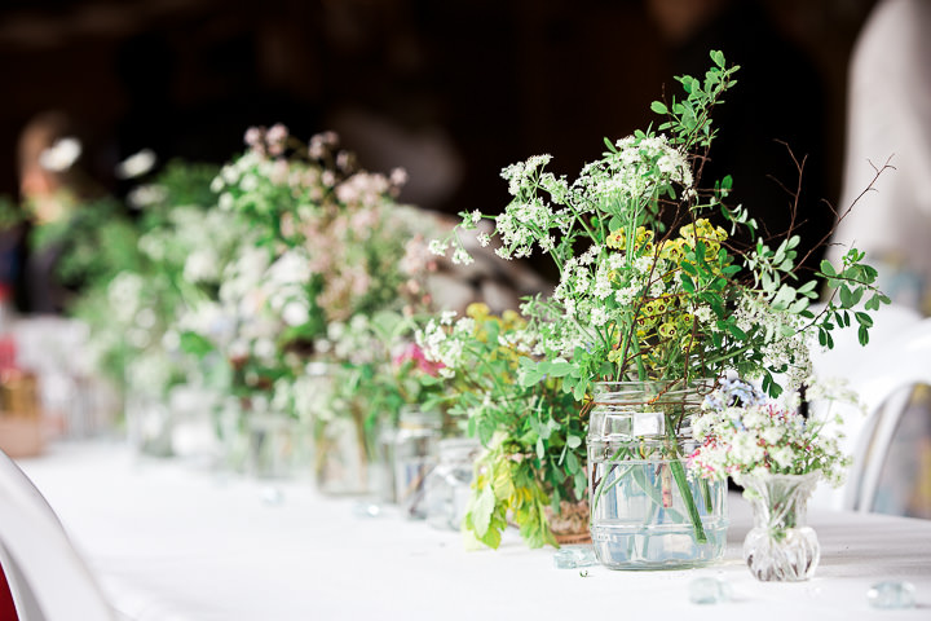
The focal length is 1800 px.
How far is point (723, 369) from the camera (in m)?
1.33
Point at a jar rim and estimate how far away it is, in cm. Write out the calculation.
Position in the image: (649, 391)
Edge pixels: (592, 393), (713, 386)
Span in the image = √((713 − 592)² + (393 − 386)²) = 121 px
Real span ≈ 8.7 cm
Distance = focal length × real span / span in the image = 1800 × 8.7 / 121 = 129.4 cm
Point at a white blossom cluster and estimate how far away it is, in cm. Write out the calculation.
Position in the image: (764, 435)
Edge pixels: (692, 427), (839, 444)
Span in the image = √((839 − 692)² + (444 − 427)²) = 148 px
Real span ≈ 10.2 cm
Distance = focal length × real span / span in the image = 1800 × 10.2 / 148 = 124.1 cm
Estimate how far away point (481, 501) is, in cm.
144.8
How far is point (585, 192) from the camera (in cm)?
137.6
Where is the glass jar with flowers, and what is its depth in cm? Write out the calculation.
Position in the image: (660, 316)
Edge pixels: (656, 102), (667, 564)
Span in the image = √((667 − 656)² + (564 − 102)²) = 462 px
Real span ≈ 33.7 cm
Distance = focal length × real span / span in the image = 1800 × 33.7 / 462 = 131.3 cm
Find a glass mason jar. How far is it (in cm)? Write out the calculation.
Position in the image: (651, 480)
Edge pixels: (629, 382), (669, 568)
Span in the image = √((669 − 629)² + (568 − 382)²) = 190 px
Real span ≈ 13.8 cm
Distance = focal length × real span / span in the image = 1800 × 13.8 / 190 = 130.7 cm
